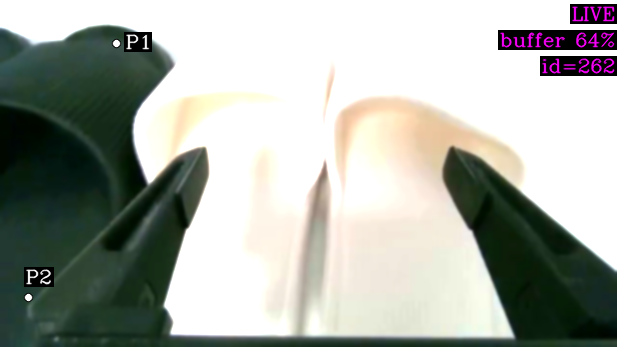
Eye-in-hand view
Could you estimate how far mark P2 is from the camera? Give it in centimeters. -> 14.2
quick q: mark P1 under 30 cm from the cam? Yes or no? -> yes
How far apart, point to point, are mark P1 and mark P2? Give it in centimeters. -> 16.1
